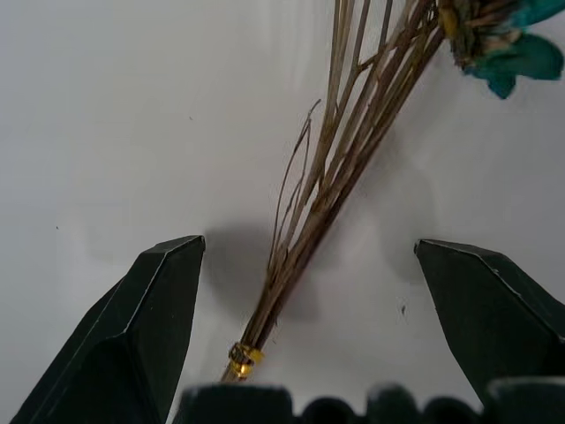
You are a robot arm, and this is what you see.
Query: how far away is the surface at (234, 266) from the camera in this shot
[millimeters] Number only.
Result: 109
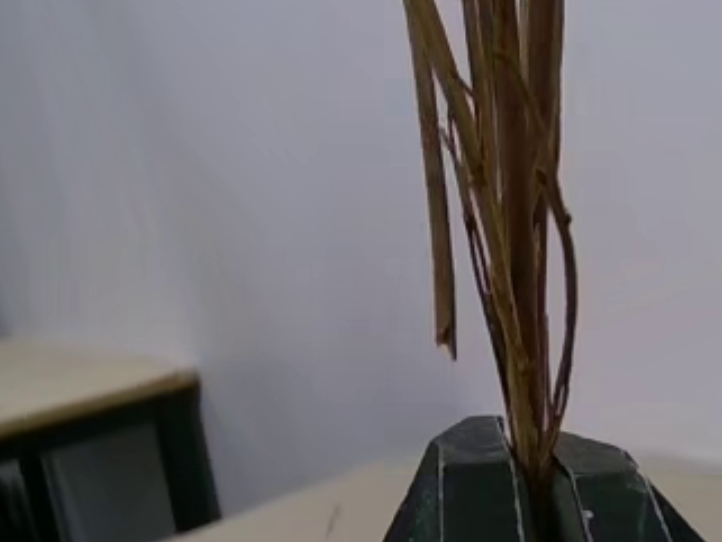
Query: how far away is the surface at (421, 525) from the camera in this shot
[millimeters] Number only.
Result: 71
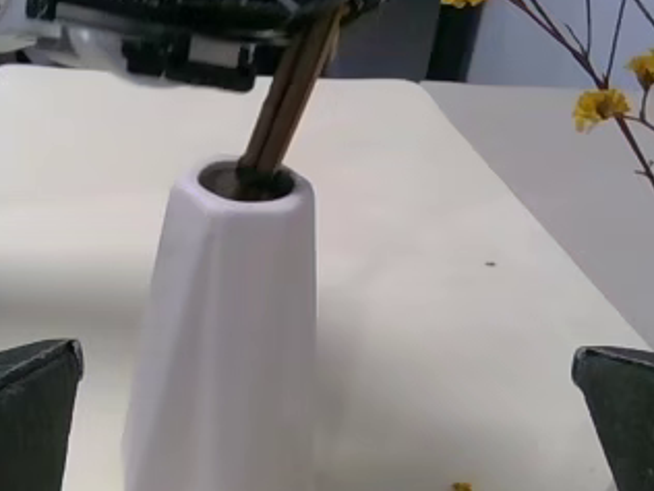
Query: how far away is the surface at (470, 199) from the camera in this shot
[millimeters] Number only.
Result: 618
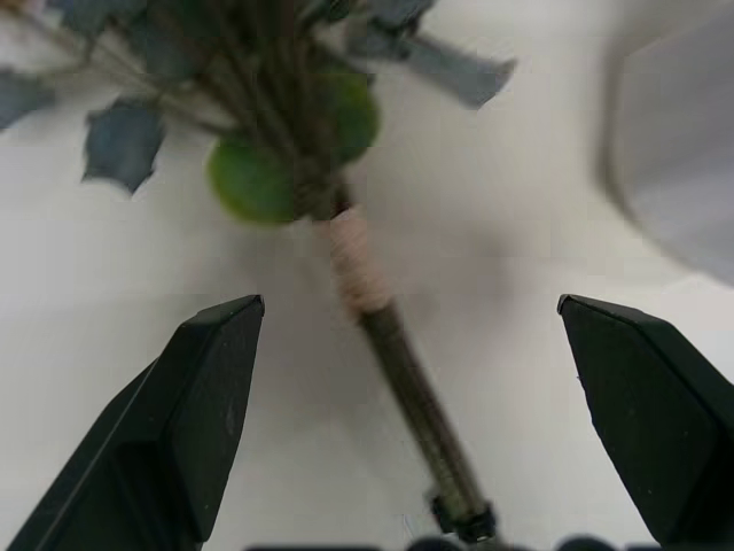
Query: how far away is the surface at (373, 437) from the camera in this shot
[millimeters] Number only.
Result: 121
